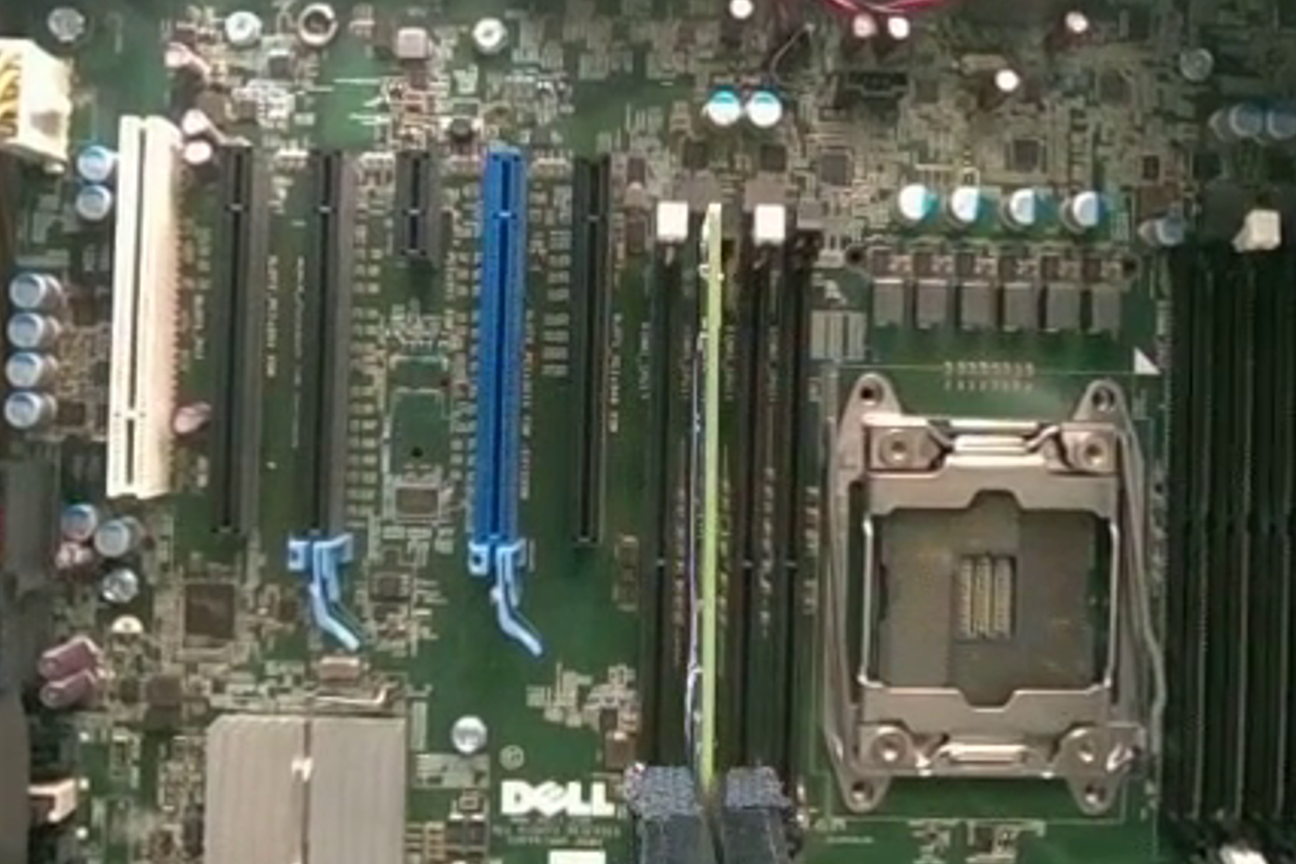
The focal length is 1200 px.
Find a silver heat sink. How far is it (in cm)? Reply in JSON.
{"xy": [305, 810], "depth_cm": 27.6}
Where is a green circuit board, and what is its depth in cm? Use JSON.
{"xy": [421, 427], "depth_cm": 28.5}
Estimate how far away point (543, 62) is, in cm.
28.8
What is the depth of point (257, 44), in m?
0.286
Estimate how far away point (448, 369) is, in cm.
28.6
